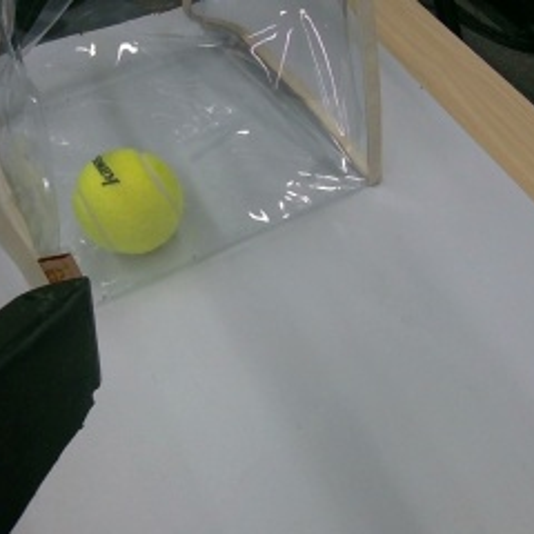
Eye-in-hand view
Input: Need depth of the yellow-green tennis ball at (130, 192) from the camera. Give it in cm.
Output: 28.1
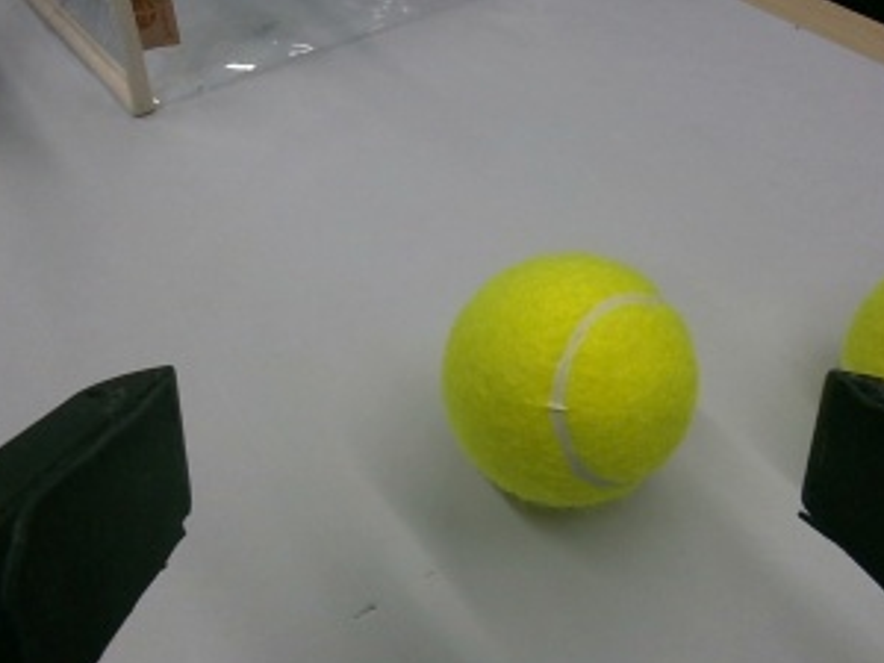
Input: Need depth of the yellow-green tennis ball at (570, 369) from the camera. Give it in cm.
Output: 14.3
